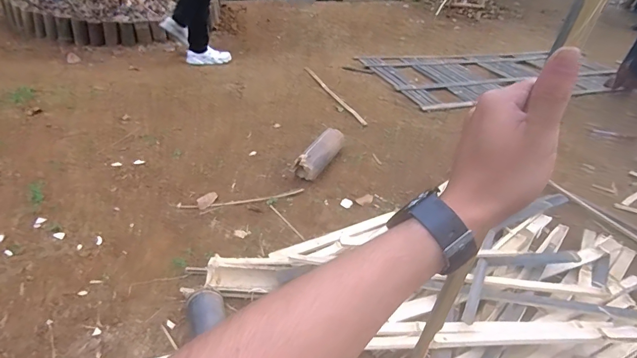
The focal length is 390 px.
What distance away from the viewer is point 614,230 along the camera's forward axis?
151.0cm

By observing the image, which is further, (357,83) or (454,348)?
(357,83)

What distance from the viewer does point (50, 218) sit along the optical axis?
1229 millimetres

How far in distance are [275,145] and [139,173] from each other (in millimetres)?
567

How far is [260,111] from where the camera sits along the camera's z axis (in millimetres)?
2029

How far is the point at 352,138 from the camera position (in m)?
1.864

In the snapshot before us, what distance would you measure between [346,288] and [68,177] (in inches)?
58.49

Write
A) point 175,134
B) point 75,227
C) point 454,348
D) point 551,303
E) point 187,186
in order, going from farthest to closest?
point 175,134, point 187,186, point 75,227, point 551,303, point 454,348

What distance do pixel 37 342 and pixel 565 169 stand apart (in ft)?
7.025

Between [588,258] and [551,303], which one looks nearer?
[551,303]

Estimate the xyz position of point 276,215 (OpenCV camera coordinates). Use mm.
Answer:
(-149, 131, 1399)

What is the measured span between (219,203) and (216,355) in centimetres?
122.6

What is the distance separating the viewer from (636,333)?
35.74 inches

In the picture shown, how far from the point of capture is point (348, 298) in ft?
0.768

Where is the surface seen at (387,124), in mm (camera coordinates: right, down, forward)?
(371, -290, 2086)

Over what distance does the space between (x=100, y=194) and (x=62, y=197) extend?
0.112m

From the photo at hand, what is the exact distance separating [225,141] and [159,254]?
68.6 cm

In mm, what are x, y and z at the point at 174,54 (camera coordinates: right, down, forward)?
(-934, -809, 2538)

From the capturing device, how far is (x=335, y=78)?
2.525 metres

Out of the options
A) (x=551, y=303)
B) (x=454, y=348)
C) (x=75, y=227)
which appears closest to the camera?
(x=454, y=348)

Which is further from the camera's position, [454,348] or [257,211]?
[257,211]

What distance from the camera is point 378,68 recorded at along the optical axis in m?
2.732

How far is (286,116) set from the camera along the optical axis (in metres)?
2.011
